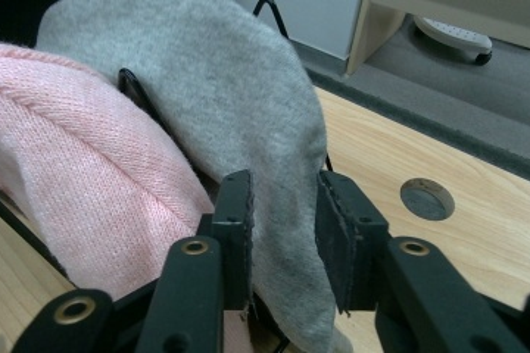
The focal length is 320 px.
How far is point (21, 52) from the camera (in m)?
0.101
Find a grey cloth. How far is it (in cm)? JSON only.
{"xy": [217, 68], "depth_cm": 12.0}
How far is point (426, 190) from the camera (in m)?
0.321
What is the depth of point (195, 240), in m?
0.070
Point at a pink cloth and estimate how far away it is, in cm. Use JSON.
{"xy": [46, 128], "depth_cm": 9.7}
